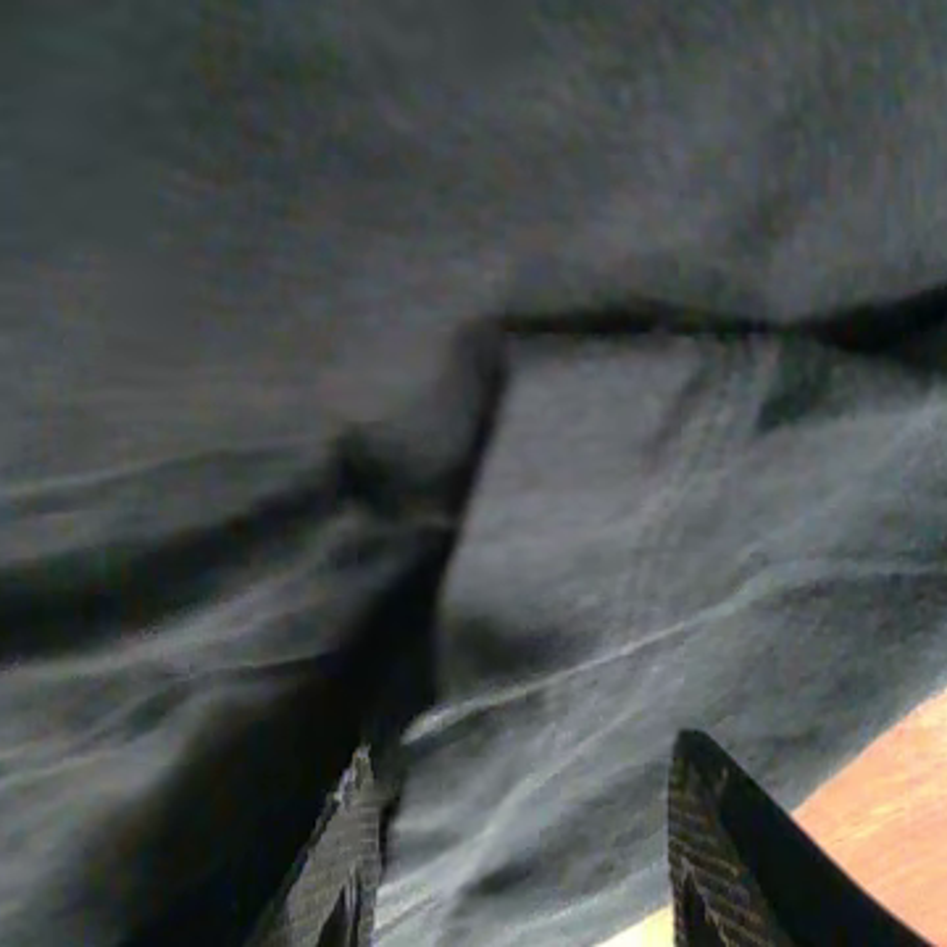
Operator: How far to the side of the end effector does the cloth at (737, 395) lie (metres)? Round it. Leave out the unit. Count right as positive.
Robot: 0.02
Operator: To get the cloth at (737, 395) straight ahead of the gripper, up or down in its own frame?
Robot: up
